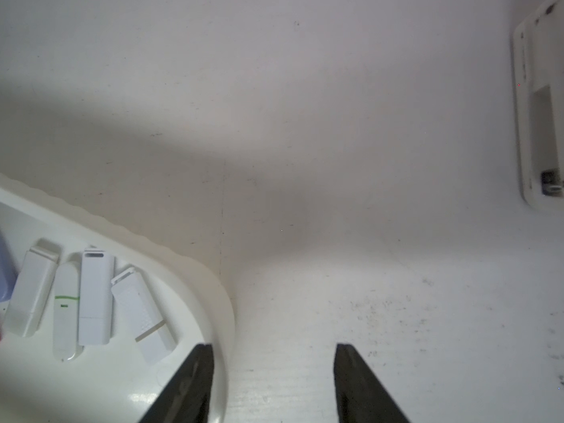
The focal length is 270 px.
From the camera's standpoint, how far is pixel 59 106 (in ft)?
0.579

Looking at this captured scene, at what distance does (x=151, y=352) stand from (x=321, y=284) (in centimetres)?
11.5

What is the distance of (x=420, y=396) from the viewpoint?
162 millimetres

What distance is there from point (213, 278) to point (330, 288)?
0.237 feet

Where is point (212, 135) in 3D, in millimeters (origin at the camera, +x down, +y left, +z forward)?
(-46, 45, 172)

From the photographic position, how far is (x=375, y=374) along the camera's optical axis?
163mm

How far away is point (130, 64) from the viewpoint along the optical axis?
0.176 metres

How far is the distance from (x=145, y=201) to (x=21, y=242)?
0.093 m

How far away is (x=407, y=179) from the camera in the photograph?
0.545ft

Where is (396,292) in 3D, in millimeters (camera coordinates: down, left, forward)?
(44, -67, 164)

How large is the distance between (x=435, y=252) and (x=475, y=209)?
0.033m

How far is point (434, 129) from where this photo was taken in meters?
0.166

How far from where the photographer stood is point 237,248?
0.169 m

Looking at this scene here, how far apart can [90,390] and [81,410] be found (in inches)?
0.53

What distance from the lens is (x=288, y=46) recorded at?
0.564 feet

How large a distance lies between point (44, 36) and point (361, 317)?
278mm

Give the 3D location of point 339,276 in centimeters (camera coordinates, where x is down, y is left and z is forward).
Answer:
(3.6, -3.4, 16.6)

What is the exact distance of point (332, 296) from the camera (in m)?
0.166
